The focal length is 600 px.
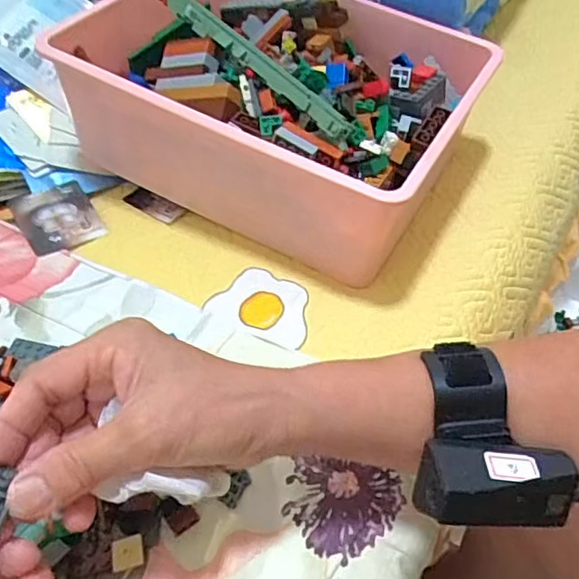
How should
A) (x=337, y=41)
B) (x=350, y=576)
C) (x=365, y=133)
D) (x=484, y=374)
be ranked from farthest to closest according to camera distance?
(x=337, y=41), (x=365, y=133), (x=350, y=576), (x=484, y=374)

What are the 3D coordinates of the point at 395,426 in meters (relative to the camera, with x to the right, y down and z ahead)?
(0.050, 0.064, 0.279)

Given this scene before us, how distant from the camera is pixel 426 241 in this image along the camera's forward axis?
497mm

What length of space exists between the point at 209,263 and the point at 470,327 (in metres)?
0.21

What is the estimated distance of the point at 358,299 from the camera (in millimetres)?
457

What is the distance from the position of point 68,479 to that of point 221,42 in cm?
35.4

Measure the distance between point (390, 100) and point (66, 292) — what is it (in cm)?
28.8

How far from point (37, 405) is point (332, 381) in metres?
0.13

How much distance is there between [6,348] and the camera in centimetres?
42.0

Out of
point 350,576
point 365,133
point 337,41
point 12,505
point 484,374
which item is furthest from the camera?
point 337,41

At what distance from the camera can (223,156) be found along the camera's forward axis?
44.1 cm

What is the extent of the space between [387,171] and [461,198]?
124mm

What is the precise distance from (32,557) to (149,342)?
10.2 cm

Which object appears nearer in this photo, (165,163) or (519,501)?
(519,501)

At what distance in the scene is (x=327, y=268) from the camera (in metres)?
0.47

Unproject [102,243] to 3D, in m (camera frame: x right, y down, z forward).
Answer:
(-0.152, -0.037, 0.495)

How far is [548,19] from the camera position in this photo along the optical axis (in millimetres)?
726

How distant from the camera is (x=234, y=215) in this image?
49.0 centimetres

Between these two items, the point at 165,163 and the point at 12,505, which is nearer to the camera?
the point at 12,505

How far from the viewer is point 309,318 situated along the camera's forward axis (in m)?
0.44

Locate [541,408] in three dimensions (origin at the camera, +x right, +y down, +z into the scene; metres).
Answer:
(0.122, 0.058, 0.283)

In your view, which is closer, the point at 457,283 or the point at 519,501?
the point at 519,501

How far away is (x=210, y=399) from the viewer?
262mm
